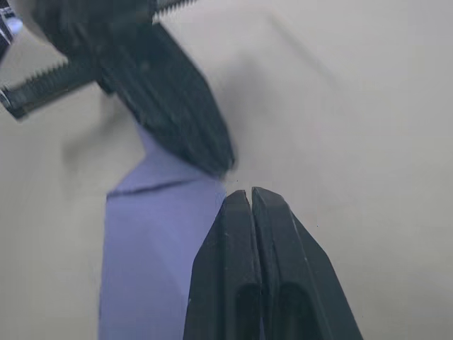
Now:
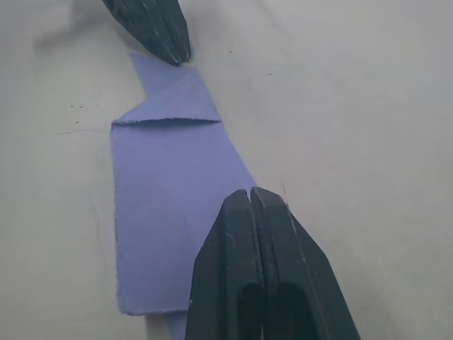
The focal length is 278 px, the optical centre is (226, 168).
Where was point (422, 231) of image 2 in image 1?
out of view
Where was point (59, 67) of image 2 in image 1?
[58, 126]
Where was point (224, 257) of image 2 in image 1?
on the gripper
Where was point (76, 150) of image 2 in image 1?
[71, 216]
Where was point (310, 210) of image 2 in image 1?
hidden
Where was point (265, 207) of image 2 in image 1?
on the gripper
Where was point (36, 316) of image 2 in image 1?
out of view
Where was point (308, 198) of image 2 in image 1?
hidden
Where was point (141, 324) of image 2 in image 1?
out of view
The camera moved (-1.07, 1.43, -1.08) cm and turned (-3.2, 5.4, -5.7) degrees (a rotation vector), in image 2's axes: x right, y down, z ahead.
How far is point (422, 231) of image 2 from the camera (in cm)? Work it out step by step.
Same point in image 1: out of view, so can't triangulate
Depth ≈ 10.3 cm
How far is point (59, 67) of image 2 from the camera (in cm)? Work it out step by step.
Same point in image 1: (58, 126)
Lens distortion: small
Corrected for the turn = (58, 126) rotated by (3.2, -5.4, 5.7) degrees = (24, 87)
Shift in x = 24 − 59 = -35 px
Pixels from centre = 24 − 226 = -202 px
Depth = (focal length × move right − pixels from centre × move ahead) / shift = (278 × (-1.07) − (-202) × (-1.08)) / (-35) = (-297.46 − 218.16) / (-35) = -515.62 / (-35) = 14.7 cm
